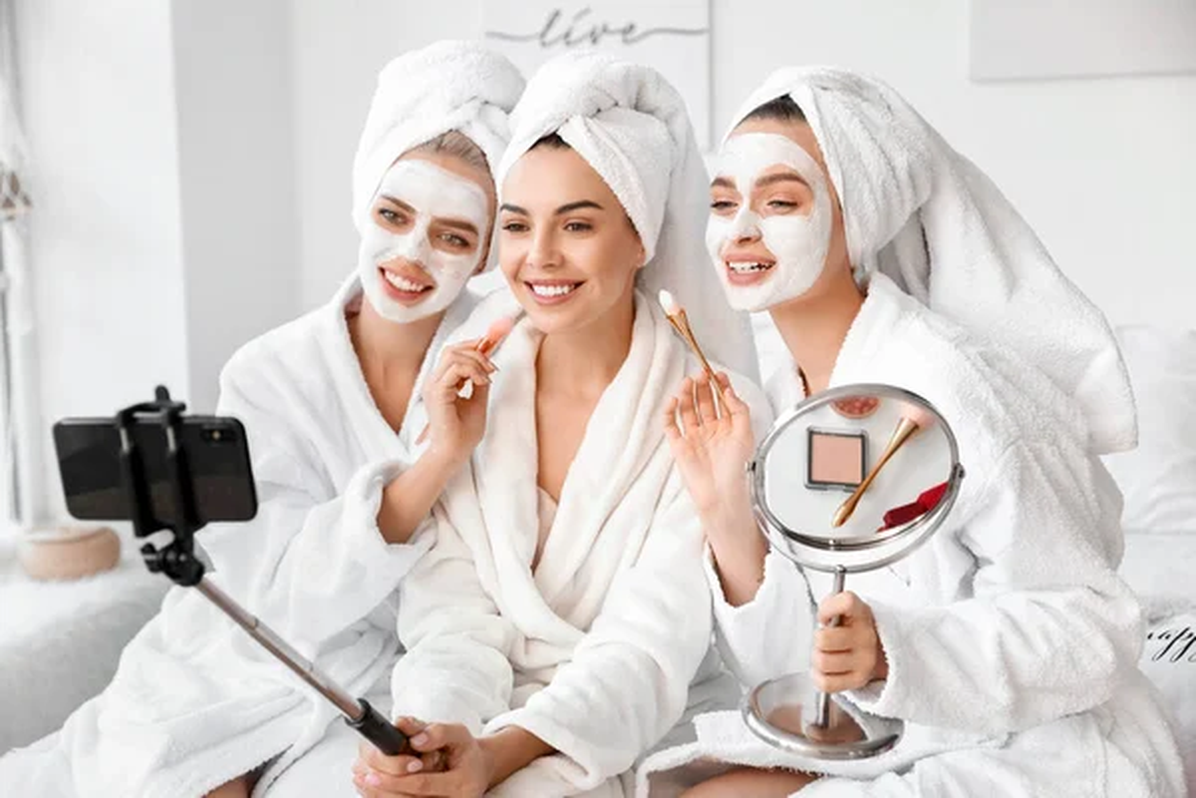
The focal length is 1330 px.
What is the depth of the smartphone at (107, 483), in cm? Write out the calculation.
Edge pixels: (61, 480), (250, 462)
True span across the line of sight ≈ 11.3 cm
Apparent span = sqrt((250 - 61)^2 + (480 - 462)^2) = 190 px
Distance = focal length * true span / apparent span = 1330 * 11.3 / 190 = 79.1 cm
